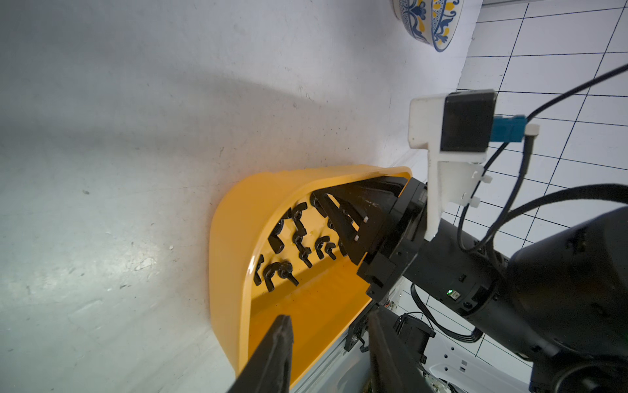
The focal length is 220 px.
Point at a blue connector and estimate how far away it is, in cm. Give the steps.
Location: (510, 128)
Edges: (508, 117), (508, 142)
Span in the image = 142 - 117 = 25 px
Actual span ≈ 1.3 cm
Depth = focal length * actual span / span in the image = 220 * 1.3 / 25 = 11.4 cm
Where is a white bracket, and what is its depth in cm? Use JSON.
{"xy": [428, 142], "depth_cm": 13.6}
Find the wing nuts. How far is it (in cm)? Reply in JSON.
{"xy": [280, 271], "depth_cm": 21.6}
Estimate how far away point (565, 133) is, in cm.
49.7
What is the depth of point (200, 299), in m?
0.167
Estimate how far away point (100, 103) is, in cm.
9.6
